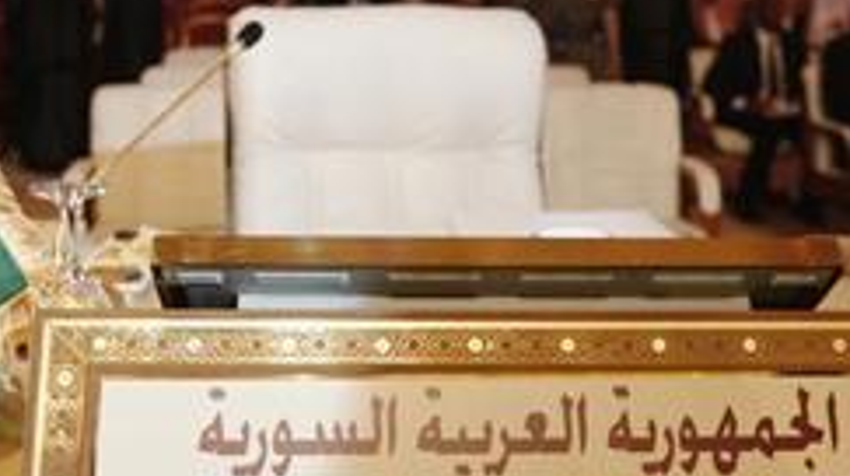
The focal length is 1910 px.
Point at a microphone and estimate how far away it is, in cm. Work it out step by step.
Position in the image: (183, 96)
Edges: (92, 180), (260, 26)
Apparent span = √((260 - 92)² + (180 - 26)²) = 228 px
True span ≈ 19.8 cm
Distance from the camera = focal length × true span / apparent span = 1910 × 19.8 / 228 = 165.9 cm
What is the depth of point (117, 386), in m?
1.278
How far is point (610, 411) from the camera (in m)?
1.297
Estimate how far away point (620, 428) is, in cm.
129.3
